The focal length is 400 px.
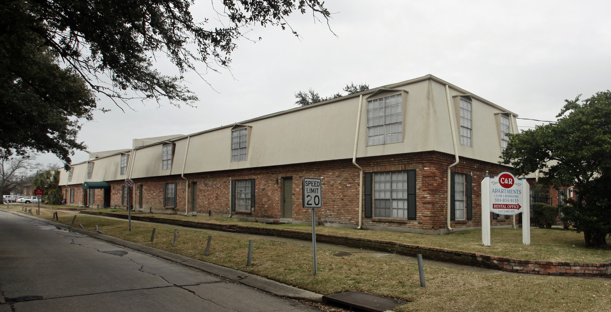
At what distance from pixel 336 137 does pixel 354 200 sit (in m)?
2.88

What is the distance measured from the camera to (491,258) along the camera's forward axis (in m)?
9.29

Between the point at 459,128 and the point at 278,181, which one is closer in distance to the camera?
the point at 459,128

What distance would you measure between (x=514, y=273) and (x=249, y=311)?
19.5 feet

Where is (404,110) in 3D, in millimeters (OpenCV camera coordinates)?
(3790, -1759, 15313)

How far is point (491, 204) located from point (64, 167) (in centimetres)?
2289

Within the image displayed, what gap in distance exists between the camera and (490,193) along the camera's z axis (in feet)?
36.9

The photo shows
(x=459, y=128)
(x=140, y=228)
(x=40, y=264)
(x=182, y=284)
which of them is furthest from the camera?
(x=140, y=228)

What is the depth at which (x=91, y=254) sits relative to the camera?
12.6 meters

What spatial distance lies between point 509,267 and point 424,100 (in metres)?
7.41

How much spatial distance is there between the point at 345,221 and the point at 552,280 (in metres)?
9.71

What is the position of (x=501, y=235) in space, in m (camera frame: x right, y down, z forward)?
(7.03, 2.85, 14.39)

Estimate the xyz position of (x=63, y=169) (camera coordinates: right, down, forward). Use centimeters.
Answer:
(-3500, 192, 5755)

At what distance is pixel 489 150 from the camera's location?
17.7m

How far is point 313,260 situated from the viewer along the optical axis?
8572 millimetres

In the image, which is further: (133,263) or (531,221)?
(531,221)

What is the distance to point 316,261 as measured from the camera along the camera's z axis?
9.03m

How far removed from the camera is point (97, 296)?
23.5ft

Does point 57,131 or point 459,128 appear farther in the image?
point 57,131

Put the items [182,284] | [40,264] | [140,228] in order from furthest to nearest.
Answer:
[140,228] → [40,264] → [182,284]

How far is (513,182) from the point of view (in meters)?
11.5

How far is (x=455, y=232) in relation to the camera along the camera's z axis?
15.2 meters

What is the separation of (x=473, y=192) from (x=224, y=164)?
13.9m
